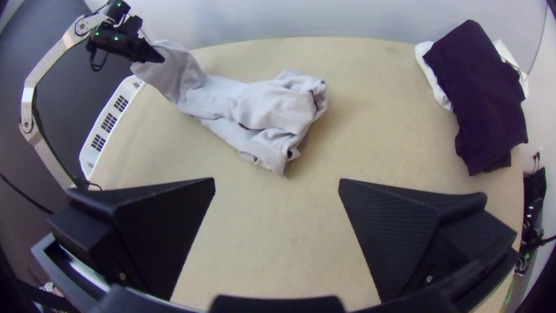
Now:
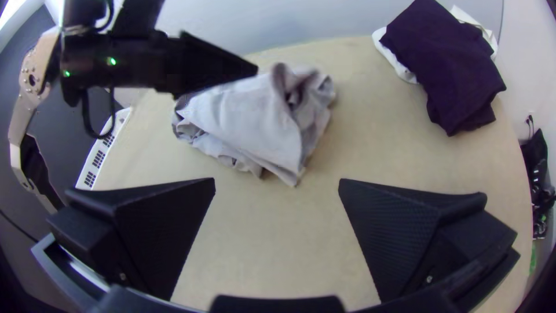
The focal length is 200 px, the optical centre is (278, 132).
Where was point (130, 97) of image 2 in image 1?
hidden
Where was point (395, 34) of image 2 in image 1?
[441, 57]
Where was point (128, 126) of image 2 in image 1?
[142, 93]
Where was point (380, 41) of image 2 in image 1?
[423, 57]
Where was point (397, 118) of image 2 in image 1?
[427, 144]
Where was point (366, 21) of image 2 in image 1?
[406, 26]
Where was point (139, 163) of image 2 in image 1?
[154, 138]
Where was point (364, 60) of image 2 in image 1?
[403, 72]
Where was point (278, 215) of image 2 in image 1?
[302, 221]
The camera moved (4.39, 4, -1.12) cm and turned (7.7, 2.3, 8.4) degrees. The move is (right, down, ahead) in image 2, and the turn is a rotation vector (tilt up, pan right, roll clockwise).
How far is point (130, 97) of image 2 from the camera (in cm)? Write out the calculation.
In image 1: hidden, so can't triangulate
Depth by eye ~ 121.8 cm
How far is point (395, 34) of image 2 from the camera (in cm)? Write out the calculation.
In image 1: (441, 57)
Lens distortion: too large to triangulate
Depth by eye ~ 28.1 cm
